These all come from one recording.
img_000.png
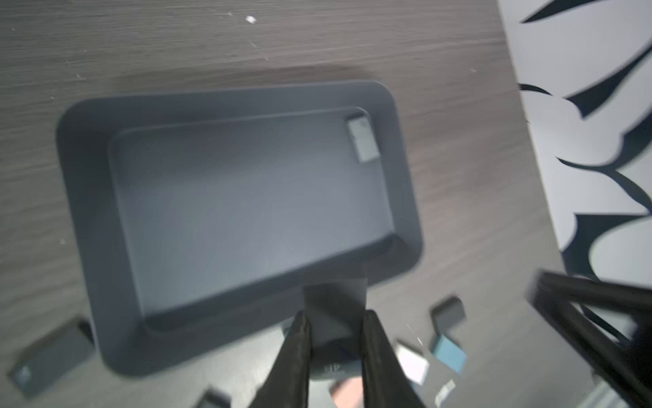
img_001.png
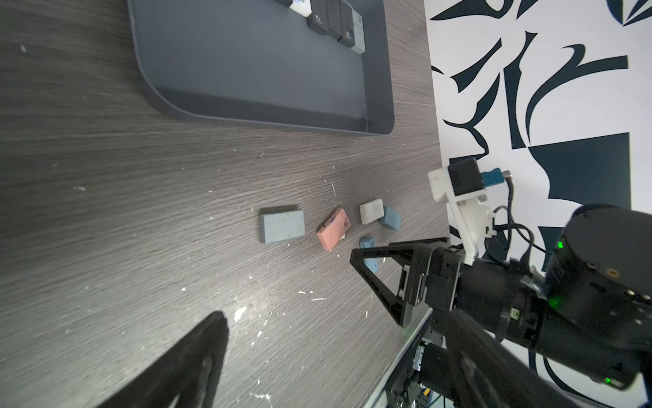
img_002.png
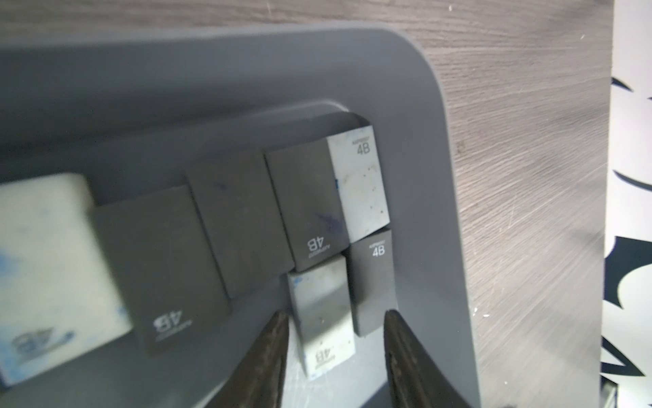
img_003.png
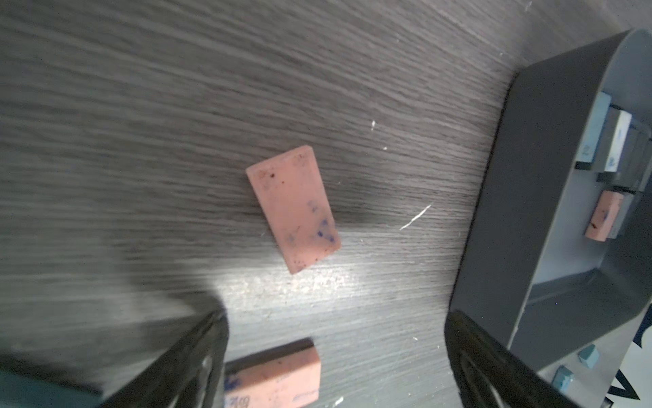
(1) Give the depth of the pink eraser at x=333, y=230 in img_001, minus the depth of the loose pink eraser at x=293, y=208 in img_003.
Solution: 17.8 centimeters
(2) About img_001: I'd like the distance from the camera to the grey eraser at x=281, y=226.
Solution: 21.5 centimeters
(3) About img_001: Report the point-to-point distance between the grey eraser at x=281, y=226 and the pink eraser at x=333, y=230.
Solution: 7.1 centimeters
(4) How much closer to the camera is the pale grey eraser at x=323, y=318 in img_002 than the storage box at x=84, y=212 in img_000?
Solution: 7.4 centimeters
